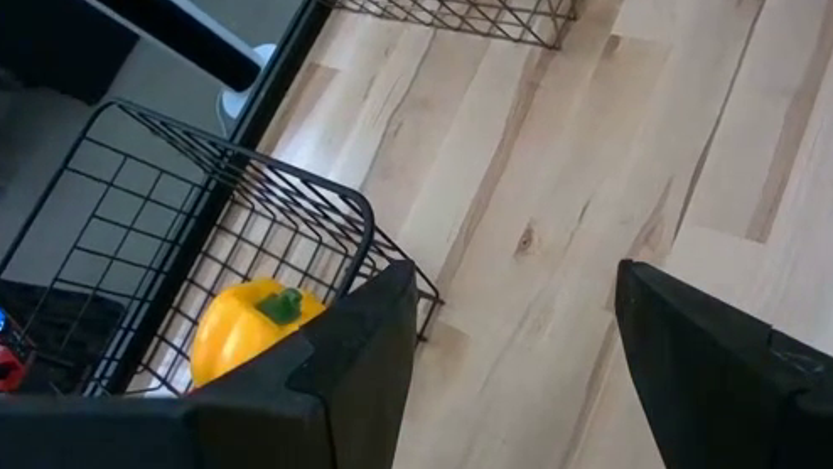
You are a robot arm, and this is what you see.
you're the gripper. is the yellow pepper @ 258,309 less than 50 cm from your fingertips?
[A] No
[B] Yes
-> [B] Yes
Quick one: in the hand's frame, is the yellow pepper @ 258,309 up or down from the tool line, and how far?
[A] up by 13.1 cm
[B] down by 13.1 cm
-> [B] down by 13.1 cm
